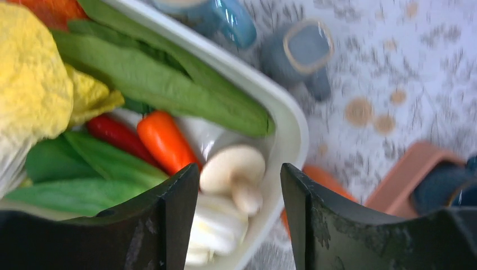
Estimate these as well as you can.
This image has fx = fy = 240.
The side-to-side move that centers the gripper on the blue mug at (x=211, y=16) is 2.5 centimeters left.
The forward offset of the blue mug at (x=211, y=16) from the gripper's fingertips along the gripper's axis is 13.5 centimeters.
